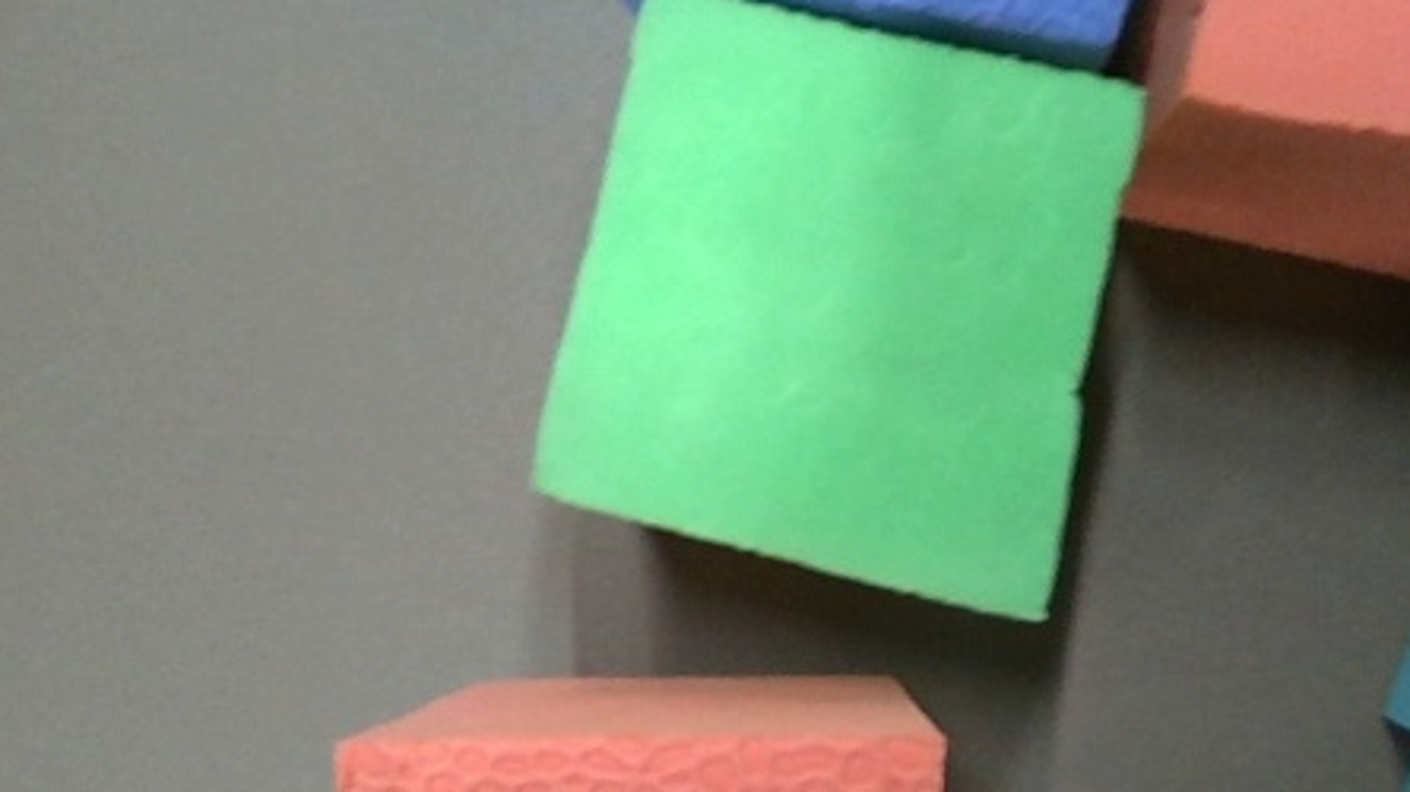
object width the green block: 56 millimeters
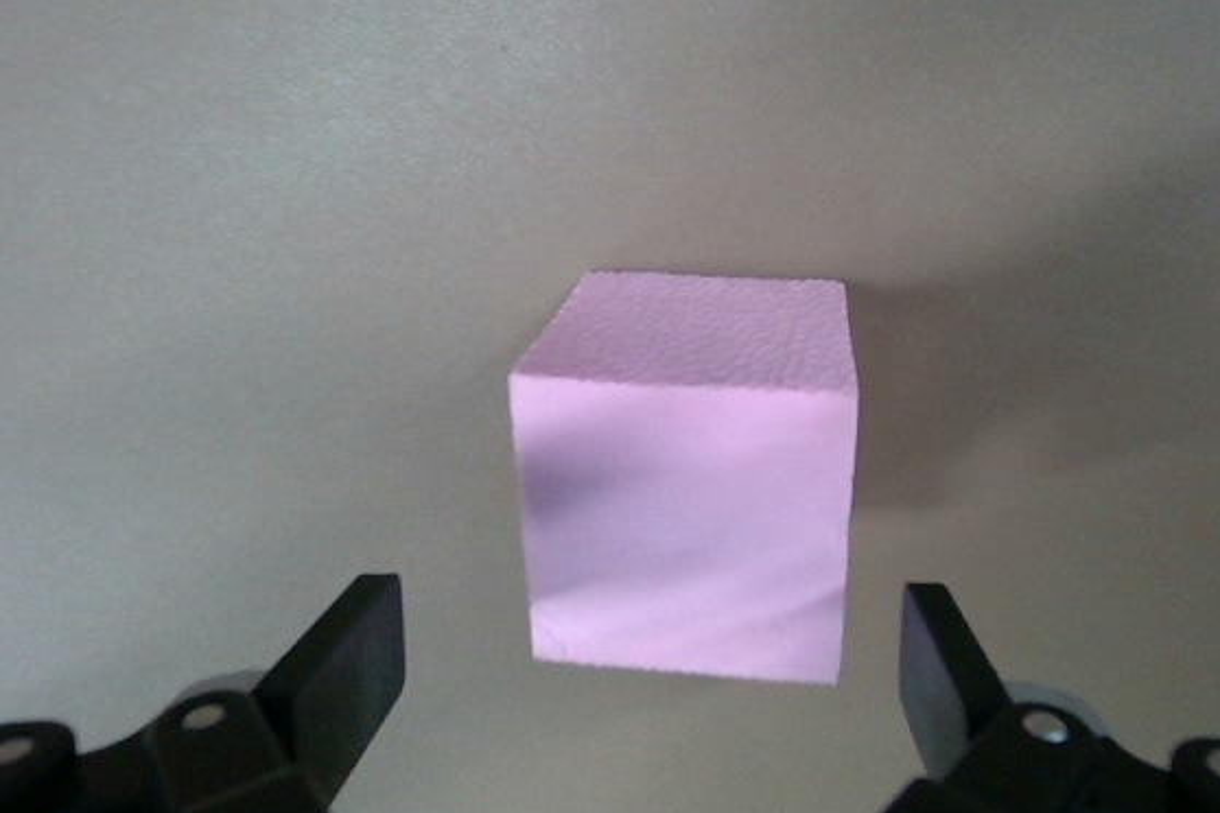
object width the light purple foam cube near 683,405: 58 millimeters
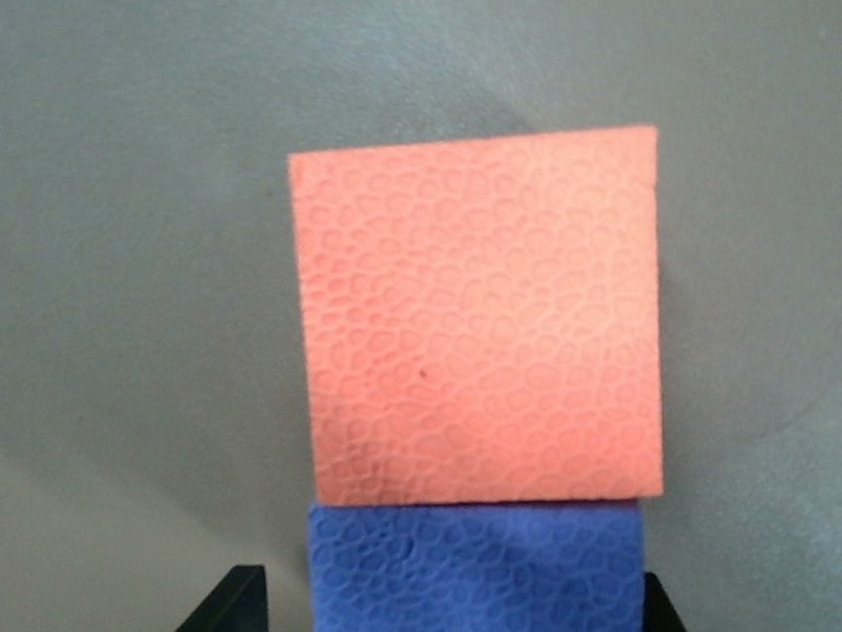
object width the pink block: 58 millimeters
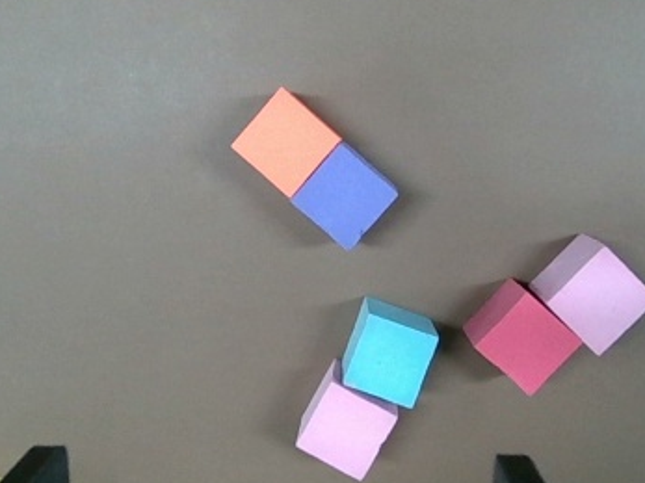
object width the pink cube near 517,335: 73 millimeters
